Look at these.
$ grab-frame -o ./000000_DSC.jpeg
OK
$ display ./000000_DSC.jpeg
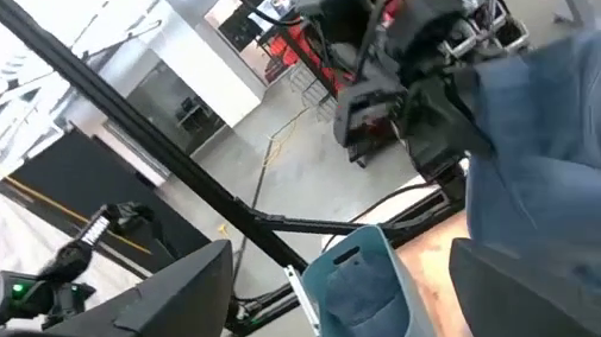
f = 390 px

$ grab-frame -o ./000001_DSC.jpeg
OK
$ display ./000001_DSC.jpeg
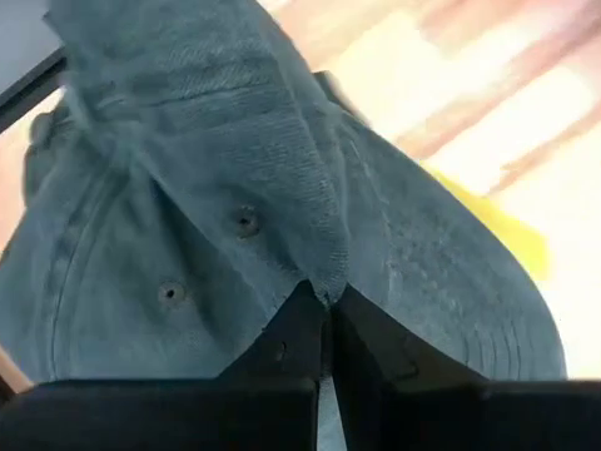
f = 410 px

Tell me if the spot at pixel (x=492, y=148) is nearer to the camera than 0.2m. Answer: Nope
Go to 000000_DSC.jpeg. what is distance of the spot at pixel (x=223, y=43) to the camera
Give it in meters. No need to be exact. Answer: 5.5m
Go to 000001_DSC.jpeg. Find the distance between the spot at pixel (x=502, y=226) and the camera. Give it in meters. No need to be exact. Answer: 0.3m
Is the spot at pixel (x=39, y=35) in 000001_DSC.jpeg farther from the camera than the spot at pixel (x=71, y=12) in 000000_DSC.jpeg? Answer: Nope
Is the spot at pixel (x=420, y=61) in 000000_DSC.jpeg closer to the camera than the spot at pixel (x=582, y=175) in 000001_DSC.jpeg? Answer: Nope
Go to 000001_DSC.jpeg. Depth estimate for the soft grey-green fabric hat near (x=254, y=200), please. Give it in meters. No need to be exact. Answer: 0.1m
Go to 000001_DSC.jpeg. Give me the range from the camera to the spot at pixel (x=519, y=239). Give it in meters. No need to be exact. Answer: 0.3m
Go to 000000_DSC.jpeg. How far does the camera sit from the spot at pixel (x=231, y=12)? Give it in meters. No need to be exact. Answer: 5.3m
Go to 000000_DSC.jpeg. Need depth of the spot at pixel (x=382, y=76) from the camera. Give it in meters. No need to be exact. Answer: 0.3m
